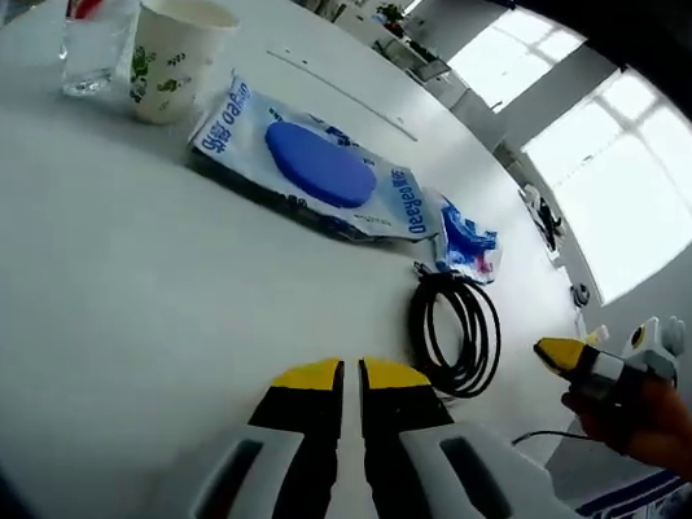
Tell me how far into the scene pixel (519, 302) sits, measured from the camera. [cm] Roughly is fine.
Close to 39 centimetres.
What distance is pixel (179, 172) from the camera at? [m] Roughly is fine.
Somewhere near 0.14 metres.
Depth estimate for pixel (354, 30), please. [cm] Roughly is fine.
Maybe 216 centimetres.
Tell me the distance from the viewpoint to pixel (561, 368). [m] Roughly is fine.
Estimated at 0.18 metres.
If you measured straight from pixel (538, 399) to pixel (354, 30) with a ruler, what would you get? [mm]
About 3246 millimetres, straight-line.
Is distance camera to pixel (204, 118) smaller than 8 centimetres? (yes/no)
no
